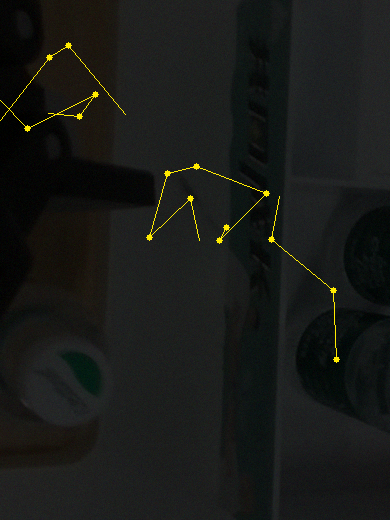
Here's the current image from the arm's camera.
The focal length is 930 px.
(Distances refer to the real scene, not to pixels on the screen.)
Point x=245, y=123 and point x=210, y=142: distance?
2.8 centimeters.
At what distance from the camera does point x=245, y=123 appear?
53.2 centimeters.
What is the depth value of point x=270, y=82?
50.1 centimeters.
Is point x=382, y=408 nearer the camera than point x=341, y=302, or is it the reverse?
Point x=382, y=408.
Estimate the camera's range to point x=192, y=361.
55.4 centimeters.
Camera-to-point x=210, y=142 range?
55.0 centimeters.
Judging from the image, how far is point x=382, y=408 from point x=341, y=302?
13.0 centimeters.
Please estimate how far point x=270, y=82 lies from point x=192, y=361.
17.1 centimeters.
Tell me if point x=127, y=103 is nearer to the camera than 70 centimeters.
Yes.
